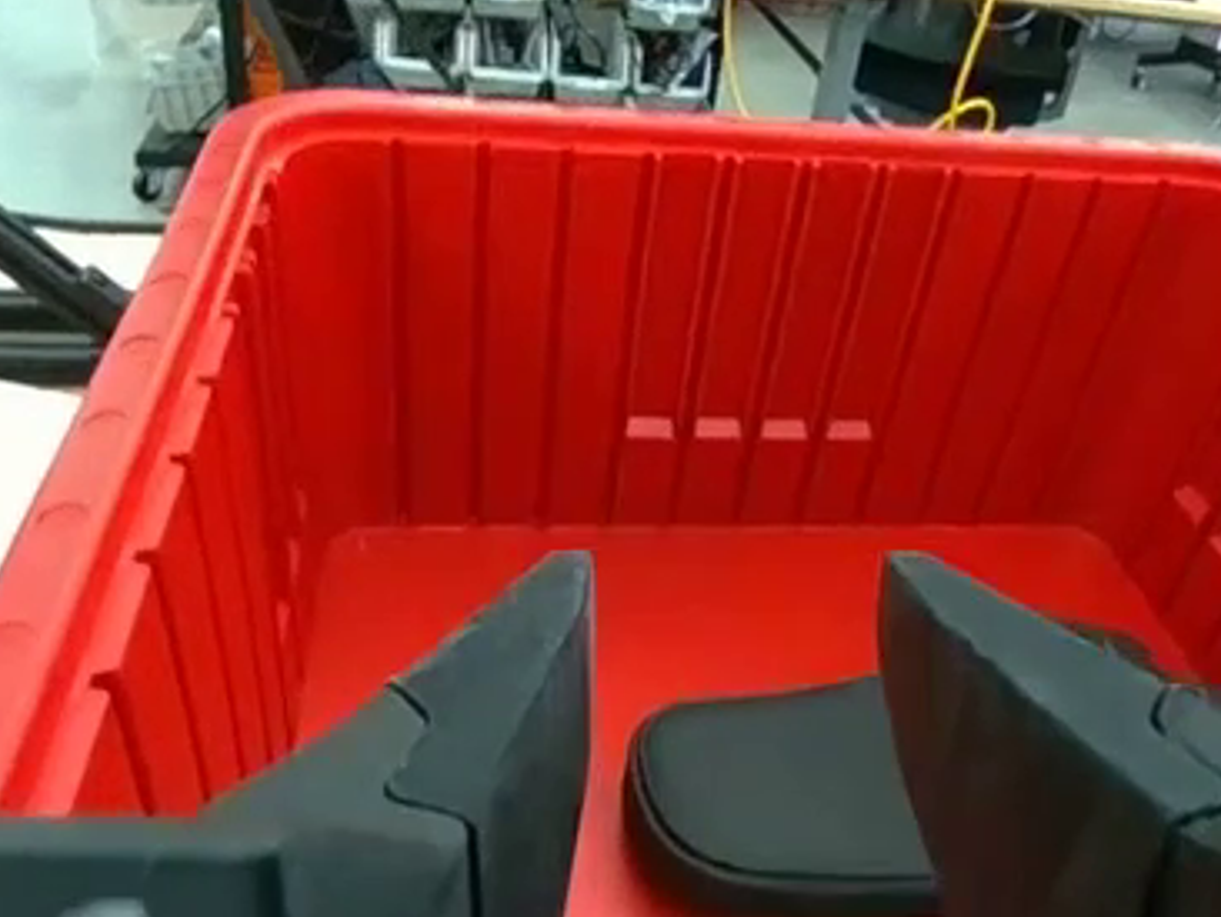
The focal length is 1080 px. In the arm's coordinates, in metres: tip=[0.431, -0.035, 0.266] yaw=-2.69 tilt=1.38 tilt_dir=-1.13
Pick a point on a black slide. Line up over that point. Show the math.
Black slide: at (775, 808)
Spot straight below the gripper: below the image
Offset right in the image ≈ 0.059 m
Offset up in the image ≈ 0.153 m
Image right, in the arm's axes = (cos(yaw), sin(yaw)) = (cos(-2.69), sin(-2.69)) = (-0.900, -0.436)
Image up, in the arm's axes = (-sin(yaw), cos(yaw)) = (0.436, -0.900)
Move = offset right * image right + offset up * image up = 0.059 * (-0.900, -0.436) + 0.153 * (0.436, -0.900) = (0.014, -0.163) m
Target = tip + move = (0.431, -0.035) + (0.014, -0.163) = (0.445, -0.198) m
Length of the move = sqrt(0.014^2 + (-0.163)^2) = 0.164 m
Lined up before moving (within 0.02 m)? 0.164 >= 0.02, so no
